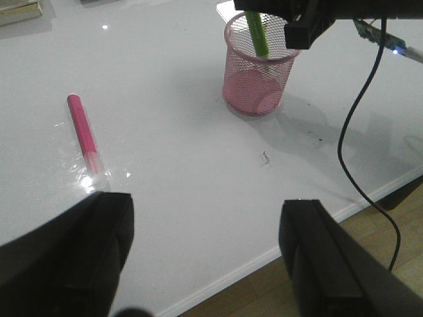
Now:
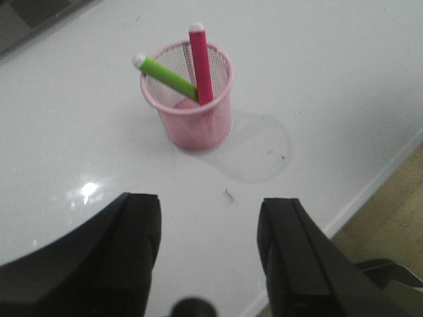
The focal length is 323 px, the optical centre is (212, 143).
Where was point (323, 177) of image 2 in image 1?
[353, 164]
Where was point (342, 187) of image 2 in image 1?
[368, 177]
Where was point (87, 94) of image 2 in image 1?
[158, 47]
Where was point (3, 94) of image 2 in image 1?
[85, 28]
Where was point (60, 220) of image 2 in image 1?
[111, 136]
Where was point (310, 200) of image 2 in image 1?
[337, 179]
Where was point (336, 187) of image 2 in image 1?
[363, 175]
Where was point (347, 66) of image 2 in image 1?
[392, 84]
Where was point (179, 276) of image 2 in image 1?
[206, 208]
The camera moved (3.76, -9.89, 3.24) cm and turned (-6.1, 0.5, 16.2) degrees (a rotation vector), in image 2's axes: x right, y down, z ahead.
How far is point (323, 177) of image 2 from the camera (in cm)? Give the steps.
In image 1: (353, 164)
Lens distortion: small
Corrected for the turn = (353, 164) rotated by (6.1, -0.5, -16.2) degrees = (346, 90)
Parallax in y = 90 − 177 = -87 px
Pixels from centre = 90 − 143 = -53 px
Depth = (focal length × move down − pixels from centre × move ahead) / parallax = (323 × (-9.89) − (-53) × 3.24) / (-87) = (-3194.47 − (-171.72)) / (-87) = -3022.75 / (-87) = 34.7 cm
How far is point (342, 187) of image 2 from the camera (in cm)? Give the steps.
In image 1: (368, 177)
Lens distortion: small
Corrected for the turn = (368, 177) rotated by (6.1, -0.5, -16.2) degrees = (363, 99)
Parallax in y = 99 − 187 = -88 px
Pixels from centre = 99 − 143 = -44 px
Depth = (focal length × move down − pixels from centre × move ahead) / parallax = (323 × (-9.89) − (-44) × 3.24) / (-88) = (-3194.47 − (-142.56)) / (-88) = -3051.91 / (-88) = 34.7 cm
